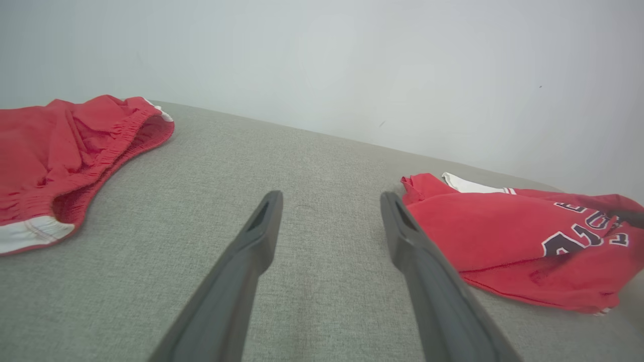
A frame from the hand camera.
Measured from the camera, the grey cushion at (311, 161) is 344 millimetres away.
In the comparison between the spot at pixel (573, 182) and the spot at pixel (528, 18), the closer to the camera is the spot at pixel (528, 18).
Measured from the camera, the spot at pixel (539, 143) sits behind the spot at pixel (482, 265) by 477 millimetres.
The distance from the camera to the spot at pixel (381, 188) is 326 millimetres.
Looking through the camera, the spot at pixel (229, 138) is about 349 millimetres away.
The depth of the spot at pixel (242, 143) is 344 millimetres.
